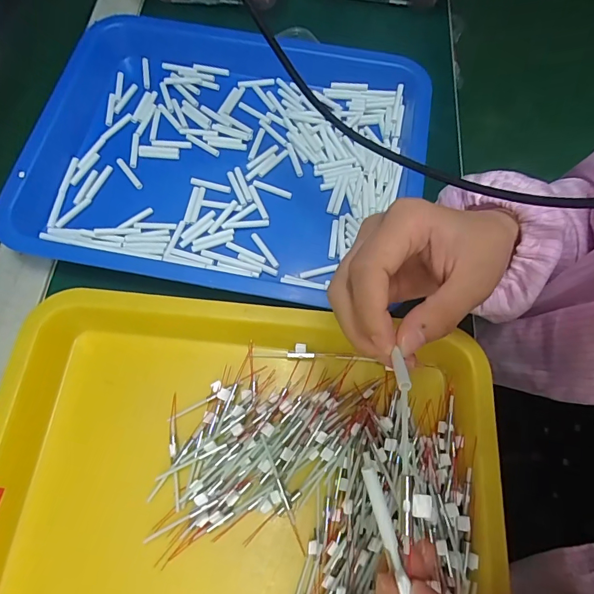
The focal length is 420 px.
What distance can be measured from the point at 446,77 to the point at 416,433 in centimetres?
41.6

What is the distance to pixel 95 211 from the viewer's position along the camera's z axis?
361mm

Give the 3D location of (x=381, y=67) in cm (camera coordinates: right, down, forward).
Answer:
(8.1, -21.9, 40.0)

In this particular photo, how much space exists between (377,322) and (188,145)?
11.36 inches

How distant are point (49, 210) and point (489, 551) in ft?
1.350

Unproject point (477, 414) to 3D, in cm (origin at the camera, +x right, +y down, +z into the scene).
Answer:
(12.4, 8.0, 28.2)

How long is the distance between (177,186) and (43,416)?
0.212 meters

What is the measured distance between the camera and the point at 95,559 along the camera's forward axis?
0.266 m

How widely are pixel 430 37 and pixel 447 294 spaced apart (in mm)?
438

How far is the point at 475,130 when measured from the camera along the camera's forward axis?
130.1cm

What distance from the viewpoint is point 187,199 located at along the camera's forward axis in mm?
369

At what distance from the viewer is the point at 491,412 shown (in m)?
0.279

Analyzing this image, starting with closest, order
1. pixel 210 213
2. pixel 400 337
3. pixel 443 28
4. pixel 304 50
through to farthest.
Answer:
pixel 400 337
pixel 210 213
pixel 304 50
pixel 443 28

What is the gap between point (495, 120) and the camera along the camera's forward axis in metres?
1.308

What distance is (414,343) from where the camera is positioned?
0.628ft

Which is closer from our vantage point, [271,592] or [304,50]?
[271,592]

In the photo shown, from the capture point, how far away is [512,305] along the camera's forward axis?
0.253 m

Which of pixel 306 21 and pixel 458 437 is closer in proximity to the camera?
pixel 458 437

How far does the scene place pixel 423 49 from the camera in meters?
0.501

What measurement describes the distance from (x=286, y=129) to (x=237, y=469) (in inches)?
11.84

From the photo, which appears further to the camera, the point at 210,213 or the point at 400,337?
the point at 210,213

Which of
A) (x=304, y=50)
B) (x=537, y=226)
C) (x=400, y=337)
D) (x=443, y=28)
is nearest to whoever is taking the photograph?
(x=400, y=337)

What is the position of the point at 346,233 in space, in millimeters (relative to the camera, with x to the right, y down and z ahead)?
(43, -55, 359)
